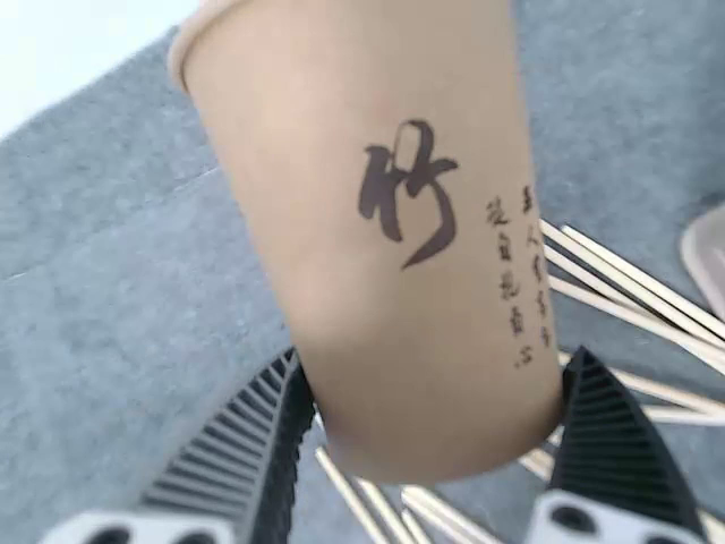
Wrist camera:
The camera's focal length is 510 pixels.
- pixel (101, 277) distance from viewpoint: 32 centimeters
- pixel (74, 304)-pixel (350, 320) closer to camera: Pixel (350, 320)
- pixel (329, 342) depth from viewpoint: 9 centimeters
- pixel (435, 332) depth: 8 centimeters
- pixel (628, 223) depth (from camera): 27 centimeters
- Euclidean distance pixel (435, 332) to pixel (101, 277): 29 centimeters
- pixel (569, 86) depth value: 28 centimeters
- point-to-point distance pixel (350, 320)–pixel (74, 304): 30 centimeters
